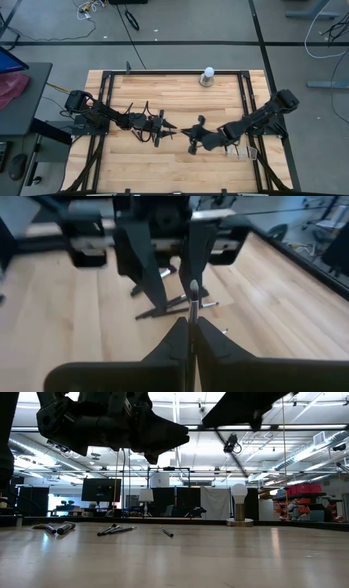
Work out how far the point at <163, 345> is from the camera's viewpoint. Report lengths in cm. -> 6.9 cm.
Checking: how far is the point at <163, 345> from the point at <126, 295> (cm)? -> 31.9 cm.
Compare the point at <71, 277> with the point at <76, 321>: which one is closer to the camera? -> The point at <76, 321>.
